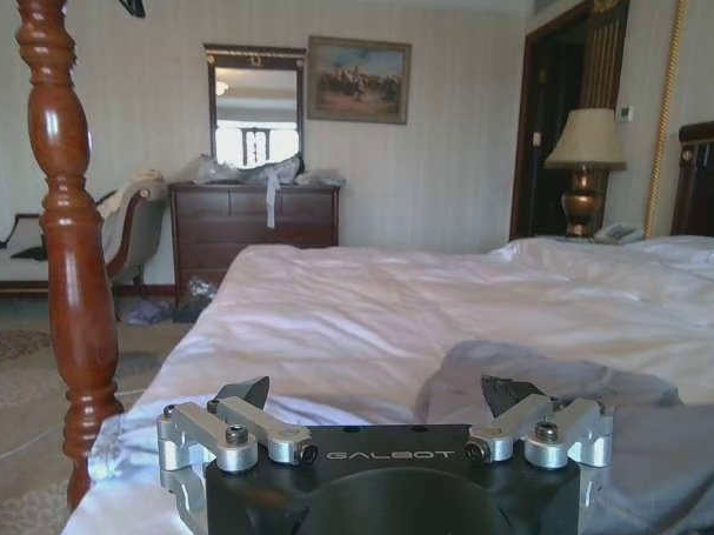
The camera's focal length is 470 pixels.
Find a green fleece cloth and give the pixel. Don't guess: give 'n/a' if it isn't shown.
n/a
Out of point (x=608, y=180) and point (x=359, y=192), which one is the farther away?
Point (x=359, y=192)
Between the bed post and point (x=175, y=120), what's closest to the camera? Don't guess: give 'n/a' if it isn't shown.
The bed post
